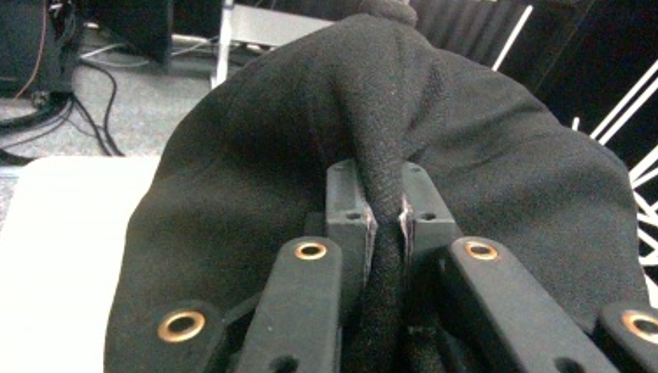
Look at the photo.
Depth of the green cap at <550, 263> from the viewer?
Not in this picture.
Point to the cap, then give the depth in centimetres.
<387, 133>, 9.5 cm
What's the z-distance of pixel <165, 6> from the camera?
127.9 cm.
